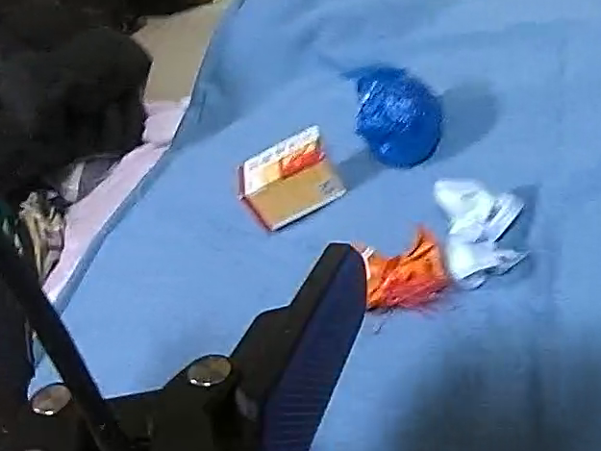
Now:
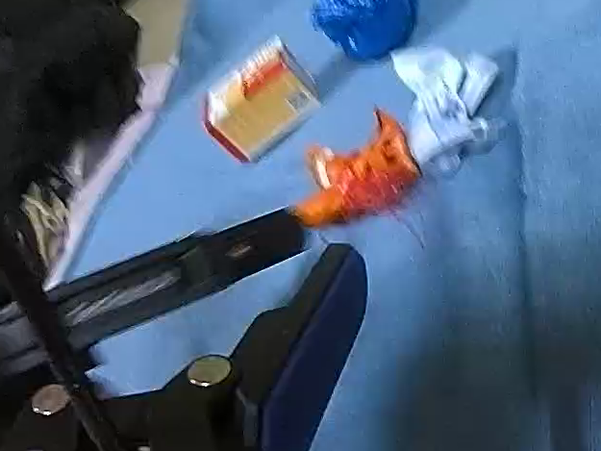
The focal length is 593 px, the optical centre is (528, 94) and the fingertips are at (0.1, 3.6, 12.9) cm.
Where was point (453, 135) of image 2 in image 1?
[483, 260]
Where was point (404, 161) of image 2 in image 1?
[439, 273]
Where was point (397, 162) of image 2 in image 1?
[434, 274]
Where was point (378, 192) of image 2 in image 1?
[415, 294]
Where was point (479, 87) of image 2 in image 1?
[505, 220]
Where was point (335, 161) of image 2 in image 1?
[378, 261]
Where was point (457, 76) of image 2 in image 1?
[488, 208]
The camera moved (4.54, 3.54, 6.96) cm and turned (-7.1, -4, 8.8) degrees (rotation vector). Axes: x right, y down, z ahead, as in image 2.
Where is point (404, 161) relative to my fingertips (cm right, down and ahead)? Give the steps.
In image 1: (439, 273)
Lens distortion: small
With the camera's turn undone = (439, 273) rotated by (7.1, 4, -8.8) degrees = (505, 203)
Disparity in x = 505 - 404 = 101 px
Pixels from centre = 505 - 528 = -23 px
Depth = (focal length × move right - pixels from centre × move ahead) / disparity = (593 × 4.54 - (-23) × 6.96) / 101 = (2692.22 - (-160.08)) / 101 = 2852.3 / 101 = 28.2 cm
Right of the camera = (x - centre x) × depth / focal length = (404 - 528) × 28.2 / 593 = -5.9 cm
Down from the camera = (y - centre y) × depth / focal length = (161 - 94) × 28.2 / 593 = 3.2 cm
From the fingertips = (right, down, depth) - fingertips = (-5.9, 3.2, 28.2) - (0.1, 3.6, 12.9) = (-6.0, -0.4, 15.3) cm
Is that point where the fingertips would close? no
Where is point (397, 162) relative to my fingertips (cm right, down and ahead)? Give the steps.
In image 1: (434, 274)
Lens distortion: small
With the camera's turn undone = (434, 274) rotated by (7.1, 4, -8.8) degrees = (500, 204)
Disparity in x = 500 - 397 = 103 px
Pixels from centre = 500 - 528 = -28 px
Depth = (focal length × move right - pixels from centre × move ahead) / disparity = (593 × 4.54 - (-28) × 6.96) / 103 = (2692.22 - (-194.88)) / 103 = 2887.1 / 103 = 28.0 cm
Right of the camera = (x - centre x) × depth / focal length = (397 - 528) × 28.0 / 593 = -6.2 cm
Down from the camera = (y - centre y) × depth / focal length = (162 - 94) × 28.0 / 593 = 3.2 cm
From the fingertips = (right, down, depth) - fingertips = (-6.2, 3.2, 28.0) - (0.1, 3.6, 12.9) = (-6.3, -0.4, 15.1) cm
Is that point where the fingertips would close? no
